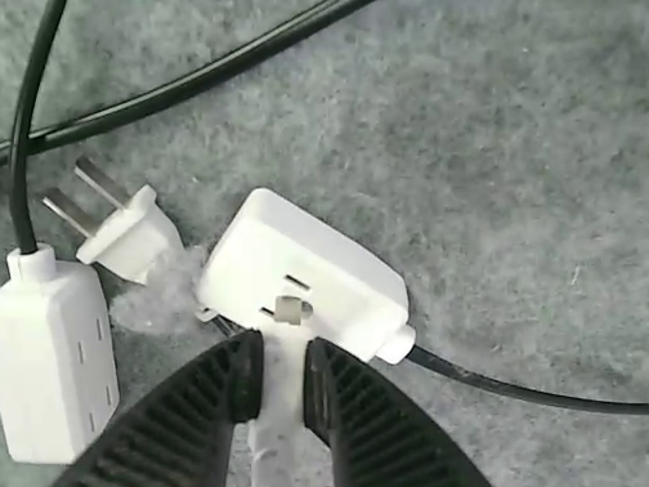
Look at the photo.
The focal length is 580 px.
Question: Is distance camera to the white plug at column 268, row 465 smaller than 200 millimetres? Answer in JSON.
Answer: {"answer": true}

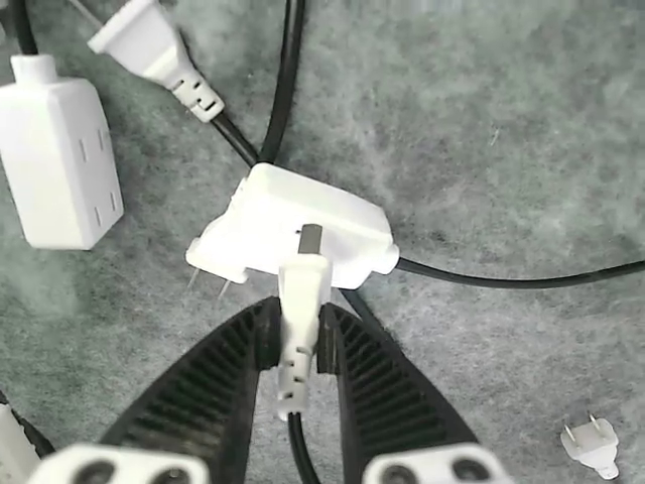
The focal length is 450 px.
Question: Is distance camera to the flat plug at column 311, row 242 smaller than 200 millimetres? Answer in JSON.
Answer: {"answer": true}

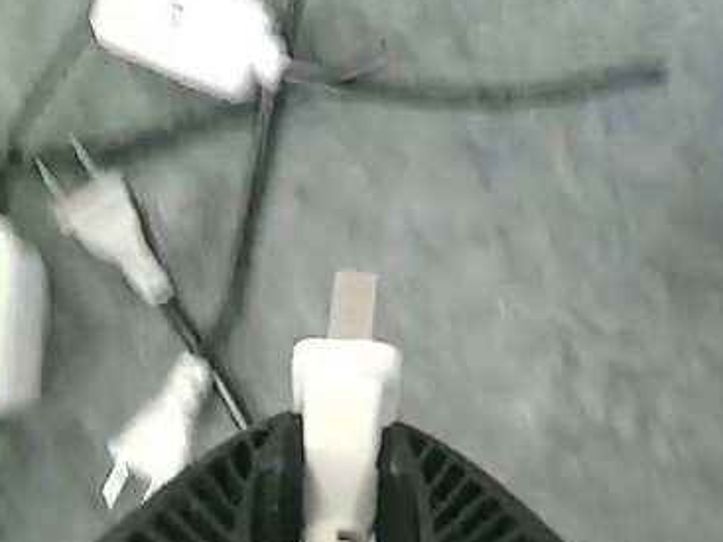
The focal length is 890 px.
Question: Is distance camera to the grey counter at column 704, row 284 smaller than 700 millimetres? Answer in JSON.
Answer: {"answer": true}

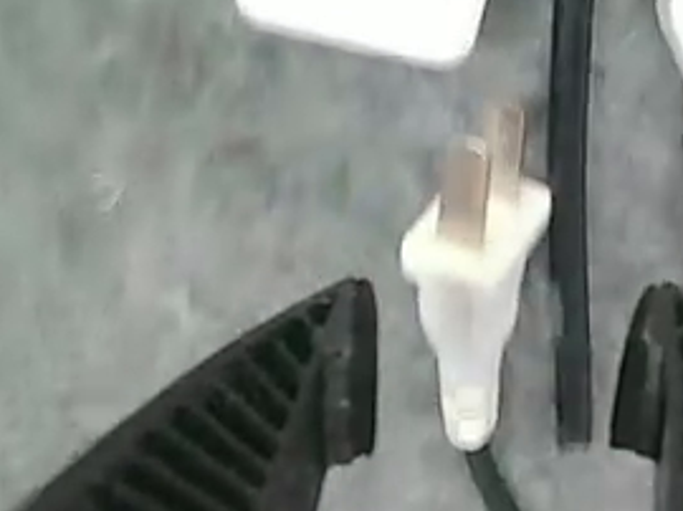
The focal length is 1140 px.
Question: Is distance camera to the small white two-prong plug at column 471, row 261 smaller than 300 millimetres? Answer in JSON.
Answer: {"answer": true}

